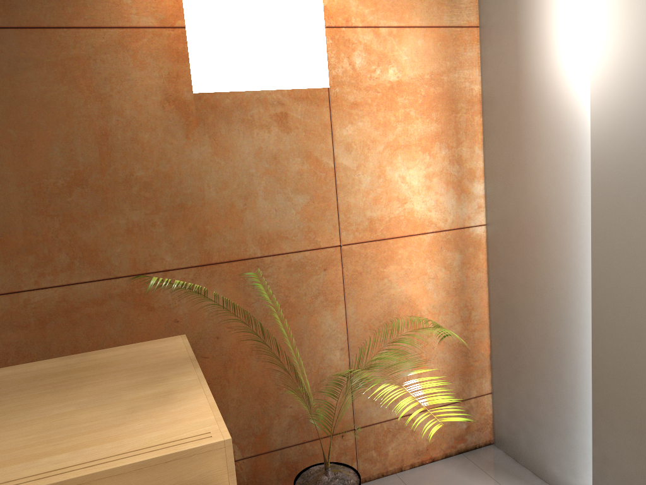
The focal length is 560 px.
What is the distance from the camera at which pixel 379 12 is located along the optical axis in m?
2.53

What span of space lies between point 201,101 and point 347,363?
1370mm

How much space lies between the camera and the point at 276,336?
2.55 meters

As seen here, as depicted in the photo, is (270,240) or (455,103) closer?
(270,240)

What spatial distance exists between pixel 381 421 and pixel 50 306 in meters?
1.62

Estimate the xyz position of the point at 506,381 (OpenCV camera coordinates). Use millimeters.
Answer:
(943, 712, 2878)

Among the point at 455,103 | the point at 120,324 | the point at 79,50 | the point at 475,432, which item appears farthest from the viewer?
the point at 475,432

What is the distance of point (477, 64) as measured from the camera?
2743 millimetres

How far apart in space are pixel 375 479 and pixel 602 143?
1.91 metres

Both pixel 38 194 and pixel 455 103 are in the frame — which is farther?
pixel 455 103

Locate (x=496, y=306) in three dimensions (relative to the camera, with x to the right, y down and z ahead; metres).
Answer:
(0.89, 0.33, 2.87)

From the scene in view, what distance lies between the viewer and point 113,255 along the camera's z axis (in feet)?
7.40

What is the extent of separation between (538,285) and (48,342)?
2.11 meters

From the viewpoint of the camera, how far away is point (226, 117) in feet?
7.70

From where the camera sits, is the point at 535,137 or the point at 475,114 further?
the point at 475,114

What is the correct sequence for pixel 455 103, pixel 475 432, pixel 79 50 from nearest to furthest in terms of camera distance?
pixel 79 50 < pixel 455 103 < pixel 475 432

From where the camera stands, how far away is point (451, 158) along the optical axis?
2754 mm

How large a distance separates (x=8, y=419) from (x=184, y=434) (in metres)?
0.61

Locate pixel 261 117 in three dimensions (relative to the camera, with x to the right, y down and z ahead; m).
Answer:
(-0.26, -0.53, 2.40)

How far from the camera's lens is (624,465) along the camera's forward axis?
2.09m

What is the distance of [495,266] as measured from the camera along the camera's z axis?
284 cm

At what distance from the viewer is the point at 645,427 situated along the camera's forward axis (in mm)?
1992

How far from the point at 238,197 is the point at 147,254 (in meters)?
0.44
